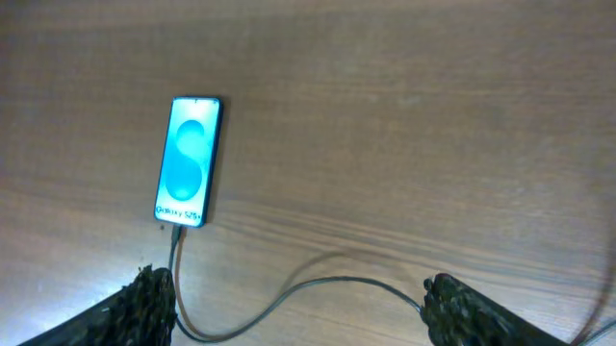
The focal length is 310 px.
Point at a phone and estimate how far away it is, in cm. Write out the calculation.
Position in the image: (193, 131)
Edge pixels: (178, 223), (198, 97)
Size in pixels = √((198 − 178)² + (223 − 97)²) = 128 px
True size ≈ 15.9 cm
Depth = focal length × true size ÷ size in pixels = 310 × 15.9 ÷ 128 = 38.5 cm
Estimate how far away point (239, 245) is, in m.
0.364
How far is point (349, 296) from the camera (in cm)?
32.1
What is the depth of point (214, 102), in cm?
38.2
